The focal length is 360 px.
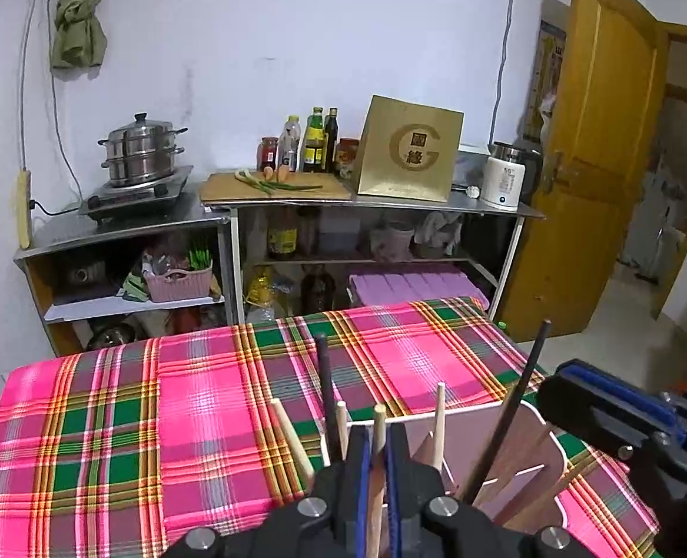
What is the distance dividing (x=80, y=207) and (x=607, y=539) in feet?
4.354

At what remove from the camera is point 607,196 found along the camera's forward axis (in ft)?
4.612

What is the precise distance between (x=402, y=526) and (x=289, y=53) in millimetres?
1480

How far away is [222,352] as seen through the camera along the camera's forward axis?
452mm

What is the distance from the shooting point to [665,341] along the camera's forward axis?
1.908 metres

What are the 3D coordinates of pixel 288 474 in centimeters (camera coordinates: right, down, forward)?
(-5.5, 18.1, 30.3)

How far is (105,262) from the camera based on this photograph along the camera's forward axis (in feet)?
3.413

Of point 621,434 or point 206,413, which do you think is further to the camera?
point 206,413

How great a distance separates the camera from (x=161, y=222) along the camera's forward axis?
920mm

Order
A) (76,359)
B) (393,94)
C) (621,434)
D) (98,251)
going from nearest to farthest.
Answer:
(621,434), (76,359), (98,251), (393,94)

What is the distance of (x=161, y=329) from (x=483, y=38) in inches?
72.16

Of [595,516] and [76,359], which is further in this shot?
[76,359]

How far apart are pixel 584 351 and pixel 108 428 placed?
214.3 cm

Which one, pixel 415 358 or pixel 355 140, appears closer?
pixel 415 358

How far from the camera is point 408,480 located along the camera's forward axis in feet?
0.266

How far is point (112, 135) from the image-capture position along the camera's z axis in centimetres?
89.7

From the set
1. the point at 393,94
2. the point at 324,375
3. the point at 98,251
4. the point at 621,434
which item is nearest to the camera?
the point at 621,434

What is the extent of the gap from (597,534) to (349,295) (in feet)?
4.119

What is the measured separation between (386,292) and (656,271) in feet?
11.958

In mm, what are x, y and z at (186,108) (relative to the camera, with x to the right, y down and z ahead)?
(-603, -673, 1190)

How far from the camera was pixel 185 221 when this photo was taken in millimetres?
926

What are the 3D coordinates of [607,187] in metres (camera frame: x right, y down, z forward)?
(1.240, -0.507, 1.376)

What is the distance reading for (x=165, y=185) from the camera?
37.21 inches
